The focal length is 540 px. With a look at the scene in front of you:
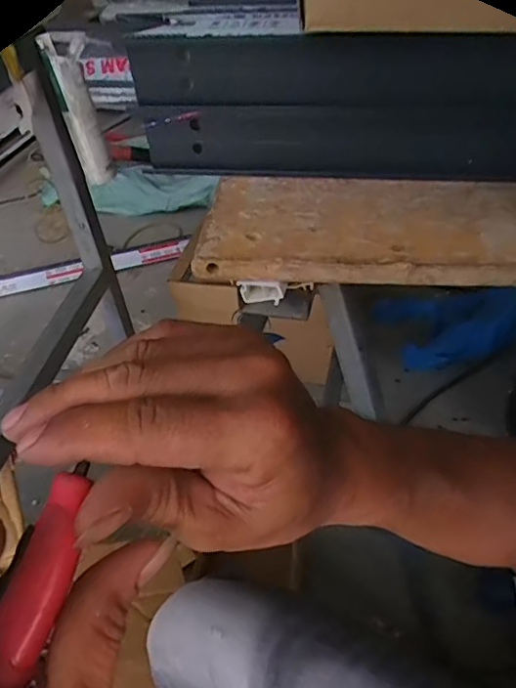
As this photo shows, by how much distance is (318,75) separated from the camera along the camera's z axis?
0.42m

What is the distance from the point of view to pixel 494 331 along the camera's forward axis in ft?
3.35

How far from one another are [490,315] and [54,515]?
98.8 cm

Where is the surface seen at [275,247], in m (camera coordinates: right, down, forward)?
(0.013, -0.071, 0.402)

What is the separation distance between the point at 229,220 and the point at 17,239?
1362 millimetres

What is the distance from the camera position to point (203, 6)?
46.9 cm

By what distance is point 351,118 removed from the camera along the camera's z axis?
17.44 inches

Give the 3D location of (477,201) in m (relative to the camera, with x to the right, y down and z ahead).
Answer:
(0.171, -0.111, 0.426)

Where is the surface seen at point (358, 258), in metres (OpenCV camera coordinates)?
(0.070, -0.060, 0.382)

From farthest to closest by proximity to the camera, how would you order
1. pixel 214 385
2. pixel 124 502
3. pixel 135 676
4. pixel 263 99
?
1. pixel 135 676
2. pixel 263 99
3. pixel 214 385
4. pixel 124 502

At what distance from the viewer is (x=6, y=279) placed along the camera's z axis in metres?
1.46

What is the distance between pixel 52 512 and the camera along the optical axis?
0.569ft

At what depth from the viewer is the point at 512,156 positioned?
1.379ft

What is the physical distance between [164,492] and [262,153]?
14.19 inches

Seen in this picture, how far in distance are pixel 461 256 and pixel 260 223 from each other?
150 mm

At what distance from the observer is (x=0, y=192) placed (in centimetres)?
185.7

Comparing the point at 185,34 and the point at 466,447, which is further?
the point at 185,34

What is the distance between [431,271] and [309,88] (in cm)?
18.0

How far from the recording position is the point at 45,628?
0.534 ft

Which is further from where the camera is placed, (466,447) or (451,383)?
(451,383)

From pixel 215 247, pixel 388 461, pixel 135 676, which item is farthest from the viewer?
pixel 135 676

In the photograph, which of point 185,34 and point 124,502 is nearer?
point 124,502

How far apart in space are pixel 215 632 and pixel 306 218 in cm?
41.9
